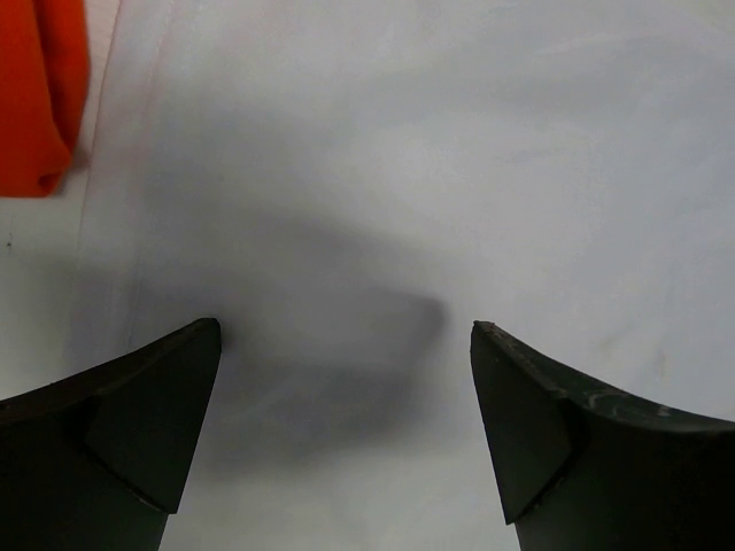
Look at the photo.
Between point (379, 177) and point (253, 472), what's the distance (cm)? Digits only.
12.0
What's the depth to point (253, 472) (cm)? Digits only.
17.2
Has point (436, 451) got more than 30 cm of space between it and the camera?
no
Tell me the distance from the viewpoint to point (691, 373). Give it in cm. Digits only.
21.1
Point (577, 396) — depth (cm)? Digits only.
8.4
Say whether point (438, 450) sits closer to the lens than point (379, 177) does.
no
